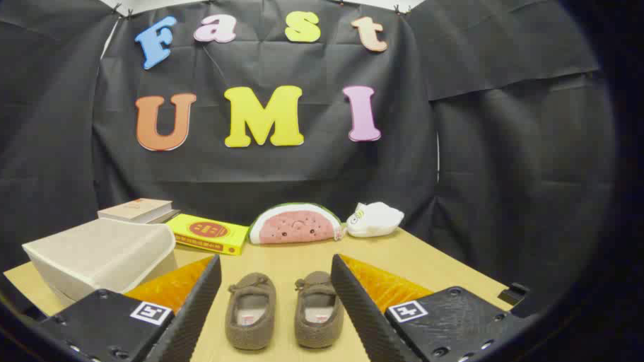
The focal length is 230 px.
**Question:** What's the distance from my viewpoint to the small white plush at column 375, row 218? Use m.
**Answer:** Around 0.746 m.

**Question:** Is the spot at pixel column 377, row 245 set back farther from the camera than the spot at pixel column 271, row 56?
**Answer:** No.

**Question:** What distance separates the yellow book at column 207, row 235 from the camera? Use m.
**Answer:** Around 0.616 m.

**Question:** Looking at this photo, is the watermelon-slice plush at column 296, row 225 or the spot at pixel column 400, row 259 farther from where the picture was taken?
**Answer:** The watermelon-slice plush at column 296, row 225.

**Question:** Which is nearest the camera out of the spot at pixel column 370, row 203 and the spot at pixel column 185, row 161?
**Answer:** The spot at pixel column 185, row 161.

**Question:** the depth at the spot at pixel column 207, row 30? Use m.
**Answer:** Around 0.855 m.

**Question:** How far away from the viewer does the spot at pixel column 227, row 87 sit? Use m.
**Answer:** Around 0.925 m.

